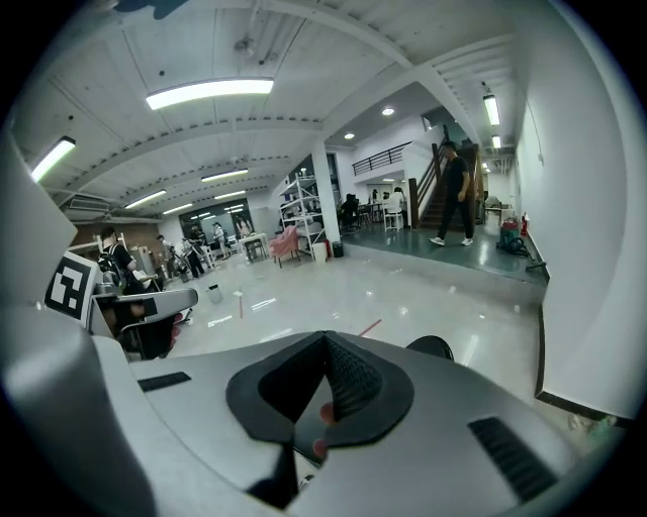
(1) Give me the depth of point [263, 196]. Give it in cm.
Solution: 501.5 centimetres
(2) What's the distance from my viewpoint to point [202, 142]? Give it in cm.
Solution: 197.3 centimetres
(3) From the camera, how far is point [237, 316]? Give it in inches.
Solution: 71.1 inches
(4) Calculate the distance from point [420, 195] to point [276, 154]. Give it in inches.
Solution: 158.9 inches
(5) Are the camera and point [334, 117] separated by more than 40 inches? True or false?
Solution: true
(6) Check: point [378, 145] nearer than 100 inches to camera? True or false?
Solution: false
